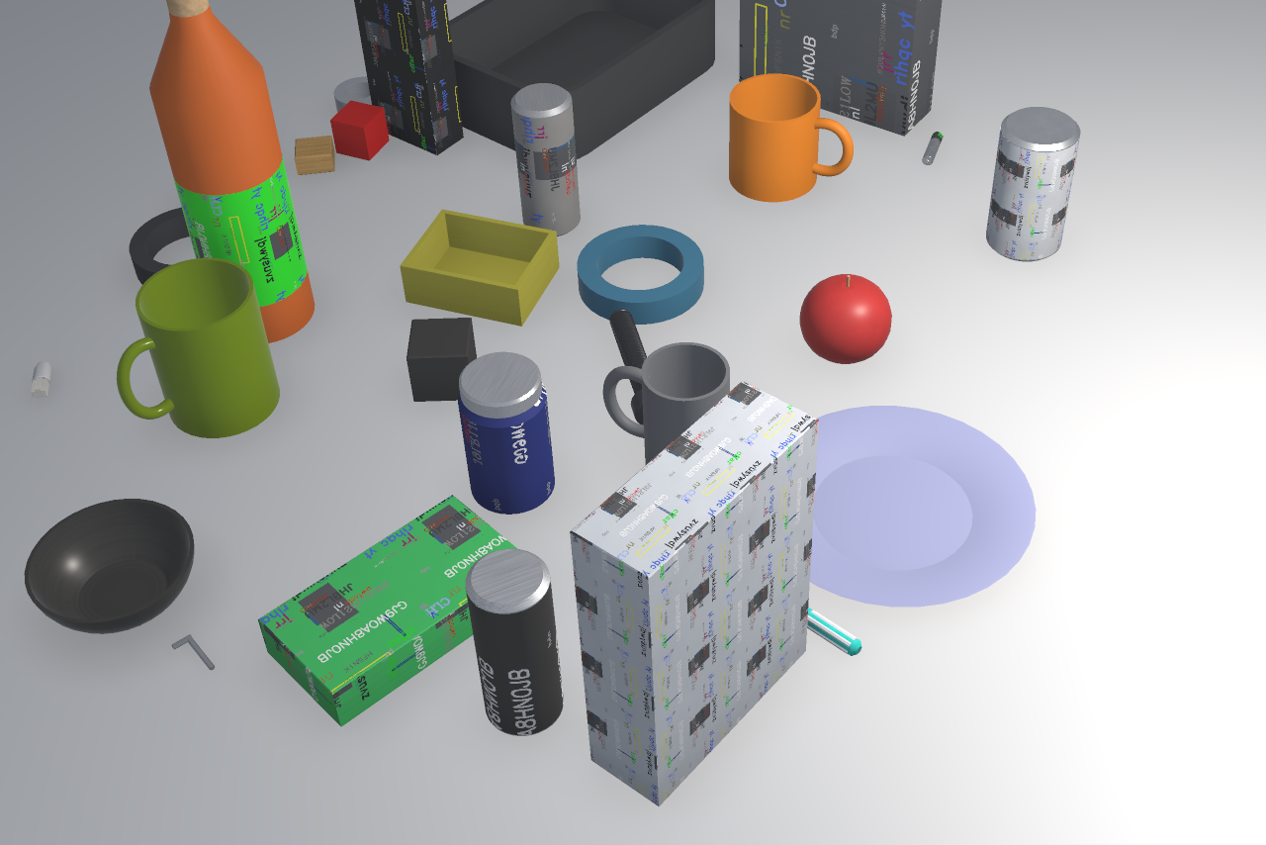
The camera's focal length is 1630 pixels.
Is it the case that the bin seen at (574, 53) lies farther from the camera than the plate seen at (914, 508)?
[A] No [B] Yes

[B]

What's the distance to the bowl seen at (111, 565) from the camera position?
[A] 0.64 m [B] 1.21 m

[B]

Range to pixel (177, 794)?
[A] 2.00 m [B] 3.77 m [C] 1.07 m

[C]

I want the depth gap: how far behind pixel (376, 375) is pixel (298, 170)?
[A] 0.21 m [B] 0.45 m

[A]

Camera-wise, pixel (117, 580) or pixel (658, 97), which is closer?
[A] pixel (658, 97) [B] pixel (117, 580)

[B]

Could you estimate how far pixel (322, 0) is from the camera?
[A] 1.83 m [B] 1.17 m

[A]

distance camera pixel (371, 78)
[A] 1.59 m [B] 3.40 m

[A]

